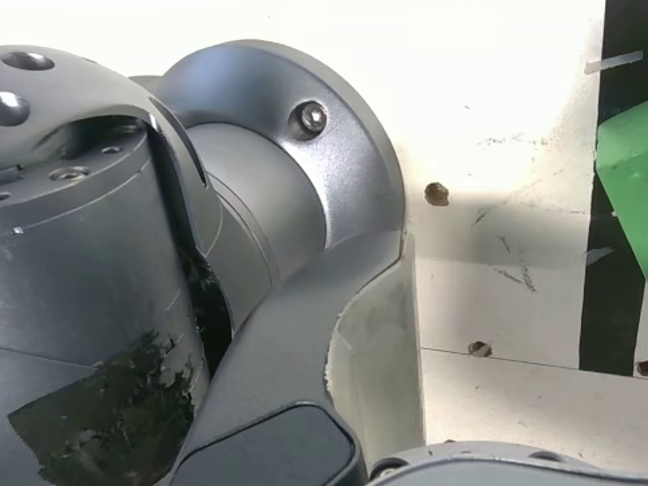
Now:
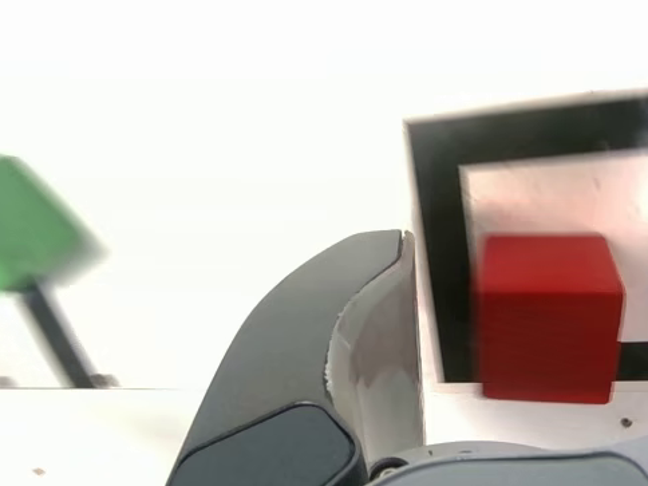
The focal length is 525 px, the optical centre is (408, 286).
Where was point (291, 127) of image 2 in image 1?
out of view
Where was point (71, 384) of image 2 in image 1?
[584, 365]
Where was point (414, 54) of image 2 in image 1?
out of view
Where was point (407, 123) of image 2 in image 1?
out of view
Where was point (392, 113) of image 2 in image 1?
out of view
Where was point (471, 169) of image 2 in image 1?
out of view
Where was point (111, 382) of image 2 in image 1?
out of view
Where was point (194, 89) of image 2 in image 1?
out of view
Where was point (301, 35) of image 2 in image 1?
out of view
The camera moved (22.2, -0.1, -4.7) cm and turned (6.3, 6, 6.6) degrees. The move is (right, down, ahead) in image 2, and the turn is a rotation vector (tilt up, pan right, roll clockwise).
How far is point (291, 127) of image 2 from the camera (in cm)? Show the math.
Match in image 1: out of view, so can't triangulate
Depth by eye ~ 17.6 cm
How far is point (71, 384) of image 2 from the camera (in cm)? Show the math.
Match in image 1: (584, 365)
Lens distortion: small
Corrected for the turn = (584, 365) rotated by (-6.3, -6, -6.6) degrees = (539, 404)
Disparity in x = 539 - 71 = 468 px
Pixels from centre = 539 - 408 = 131 px
Depth = (focal length * move right - pixels from centre * move ahead) / disparity = (525 * 22.2 - 131 * (-4.7)) / 468 = (11655 - (-615.7)) / 468 = 12270.7 / 468 = 26.2 cm
